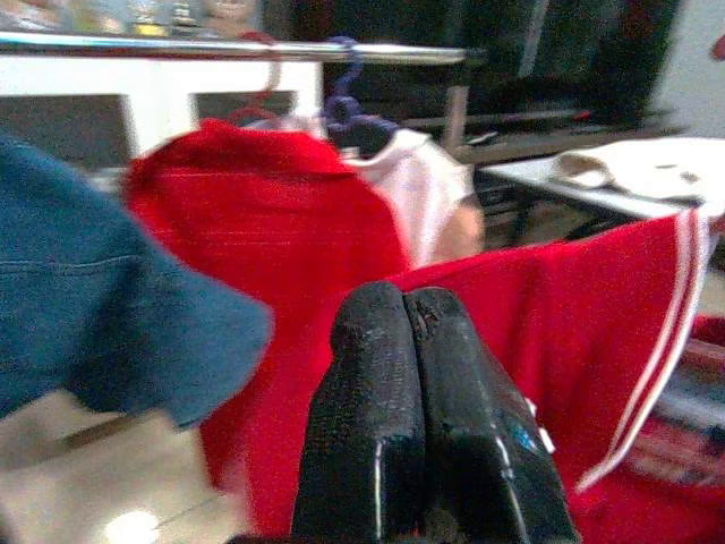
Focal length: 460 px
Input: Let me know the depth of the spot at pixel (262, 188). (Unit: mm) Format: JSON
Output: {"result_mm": 561}
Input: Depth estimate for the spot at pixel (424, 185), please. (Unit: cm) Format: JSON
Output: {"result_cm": 62.2}
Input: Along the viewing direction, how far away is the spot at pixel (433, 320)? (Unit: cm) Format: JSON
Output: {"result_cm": 7.7}
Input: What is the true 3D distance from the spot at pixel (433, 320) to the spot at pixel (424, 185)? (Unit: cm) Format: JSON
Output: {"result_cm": 56.3}
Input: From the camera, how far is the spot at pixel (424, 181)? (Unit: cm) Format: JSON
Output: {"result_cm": 62.0}
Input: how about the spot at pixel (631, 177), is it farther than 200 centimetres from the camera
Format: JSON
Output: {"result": false}
